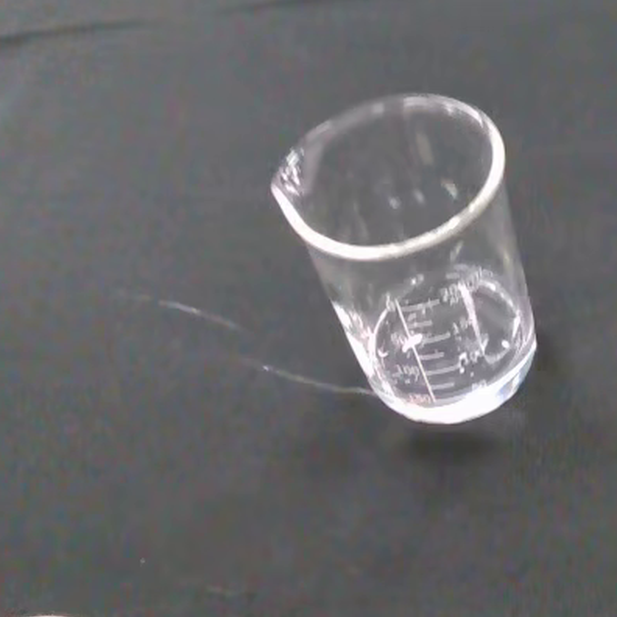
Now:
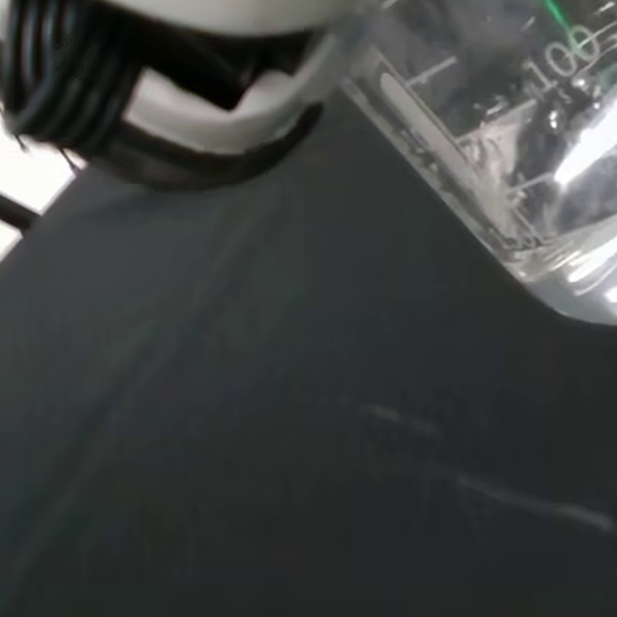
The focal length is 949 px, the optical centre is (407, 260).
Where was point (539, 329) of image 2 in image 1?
hidden
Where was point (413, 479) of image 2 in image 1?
[218, 364]
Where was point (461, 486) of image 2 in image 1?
[263, 370]
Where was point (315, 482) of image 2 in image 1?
[123, 368]
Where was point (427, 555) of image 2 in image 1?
[239, 426]
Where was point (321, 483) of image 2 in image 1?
[130, 369]
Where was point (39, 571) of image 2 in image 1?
out of view
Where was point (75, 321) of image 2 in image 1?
out of view
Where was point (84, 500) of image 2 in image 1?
out of view
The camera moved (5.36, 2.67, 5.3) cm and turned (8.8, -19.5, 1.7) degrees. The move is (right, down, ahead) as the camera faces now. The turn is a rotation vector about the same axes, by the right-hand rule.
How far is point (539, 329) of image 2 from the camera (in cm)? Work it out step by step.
Same point in image 1: hidden, so can't triangulate
Depth by eye ≈ 33.8 cm
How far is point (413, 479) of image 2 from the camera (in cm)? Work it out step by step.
Same point in image 1: (218, 364)
Lens distortion: small
Corrected for the turn = (218, 364) rotated by (-8.8, 19.5, -1.7) degrees = (550, 516)
Disparity in x = 550 - 413 = 137 px
Pixels from centre = 550 - 407 = 143 px
Depth = (focal length · move right - pixels from centre · move ahead) / disparity = (949 · 5.36 - 143 · 5.3) / 137 = (5086.64 - 757.9) / 137 = 4328.74 / 137 = 31.6 cm
